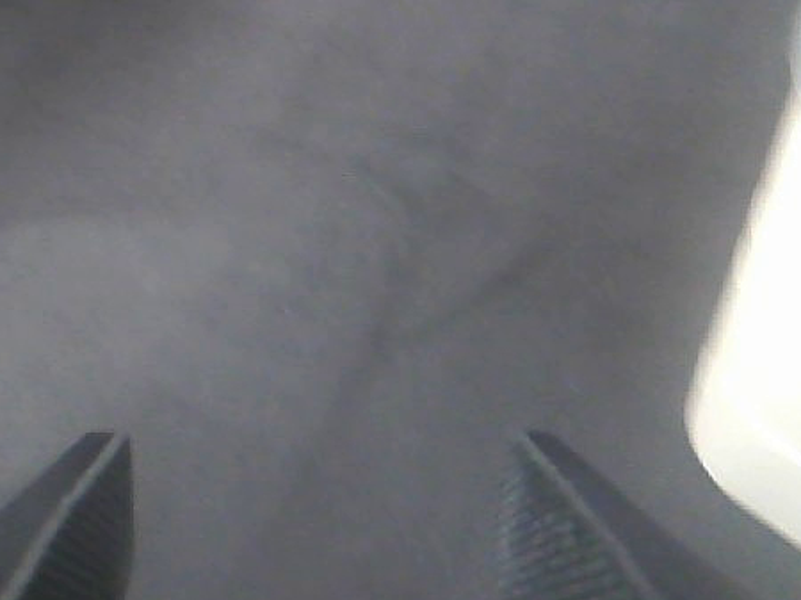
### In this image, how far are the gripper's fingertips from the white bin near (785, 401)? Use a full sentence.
The separation between the fingertips and the white bin near (785, 401) measures 0.21 m.

